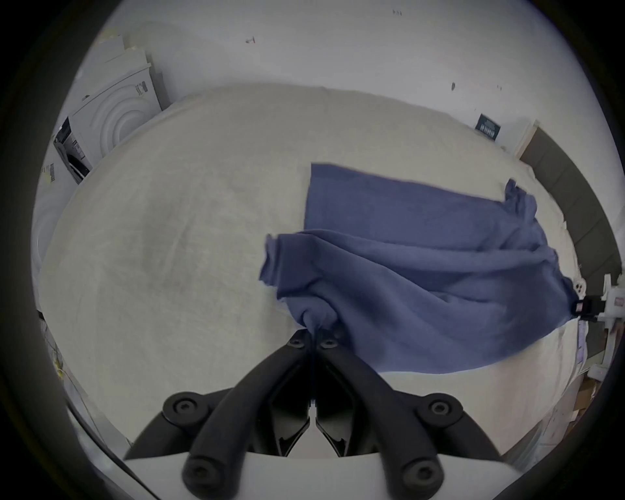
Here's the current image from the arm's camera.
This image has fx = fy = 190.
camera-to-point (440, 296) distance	15.9 cm
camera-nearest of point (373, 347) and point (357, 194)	Point (373, 347)
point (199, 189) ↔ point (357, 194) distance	22.4 cm
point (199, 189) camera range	22.7 cm
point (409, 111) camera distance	48.4 cm
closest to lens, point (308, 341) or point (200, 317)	Point (308, 341)
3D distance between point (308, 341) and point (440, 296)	15.0 cm
